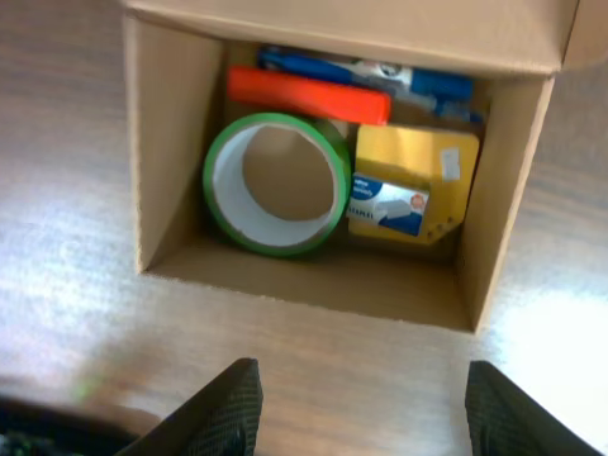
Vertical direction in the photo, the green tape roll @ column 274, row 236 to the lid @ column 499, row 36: up.
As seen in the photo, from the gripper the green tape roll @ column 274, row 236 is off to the left.
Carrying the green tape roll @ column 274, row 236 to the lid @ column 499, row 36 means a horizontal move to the right in the frame.
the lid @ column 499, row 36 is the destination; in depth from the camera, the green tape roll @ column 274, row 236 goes closer
